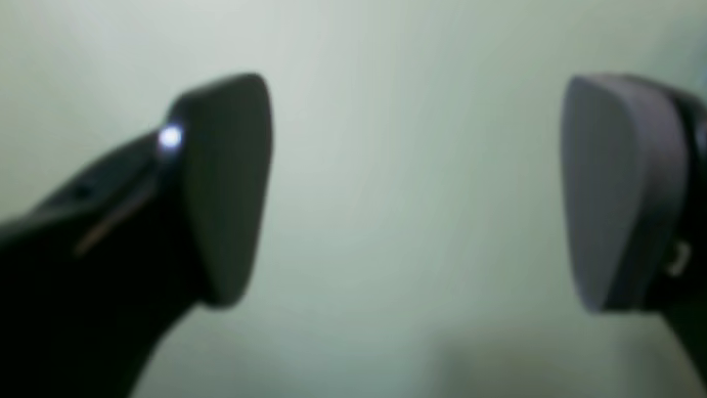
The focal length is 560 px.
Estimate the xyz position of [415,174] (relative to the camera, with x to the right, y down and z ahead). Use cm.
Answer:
(2.6, -1.0, 22.9)

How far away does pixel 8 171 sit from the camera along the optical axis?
261mm

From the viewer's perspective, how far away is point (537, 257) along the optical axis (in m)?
0.214

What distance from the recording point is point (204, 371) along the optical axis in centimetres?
23.6

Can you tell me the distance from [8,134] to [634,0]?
0.920 ft

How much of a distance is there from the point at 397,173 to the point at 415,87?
38mm

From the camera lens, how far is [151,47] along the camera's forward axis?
257mm

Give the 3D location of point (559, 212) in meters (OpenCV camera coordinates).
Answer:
(0.082, 0.005, 0.215)

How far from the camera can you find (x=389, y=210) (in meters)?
0.229

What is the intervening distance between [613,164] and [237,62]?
0.199 metres

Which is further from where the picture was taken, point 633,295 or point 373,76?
point 373,76

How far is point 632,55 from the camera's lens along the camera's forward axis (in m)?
0.216

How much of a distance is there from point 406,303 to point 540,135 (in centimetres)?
8.7

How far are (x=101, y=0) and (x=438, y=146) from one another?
0.171m

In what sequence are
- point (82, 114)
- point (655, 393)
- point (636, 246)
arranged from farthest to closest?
point (82, 114) → point (655, 393) → point (636, 246)

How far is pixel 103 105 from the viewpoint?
257 mm

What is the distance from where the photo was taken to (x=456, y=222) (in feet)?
0.732

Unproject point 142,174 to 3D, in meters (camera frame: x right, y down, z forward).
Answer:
(-0.030, -0.004, 0.085)

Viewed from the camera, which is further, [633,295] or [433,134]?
[433,134]

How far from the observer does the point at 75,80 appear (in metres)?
0.262

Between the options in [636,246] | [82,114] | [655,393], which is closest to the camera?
[636,246]

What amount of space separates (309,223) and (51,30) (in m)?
0.153
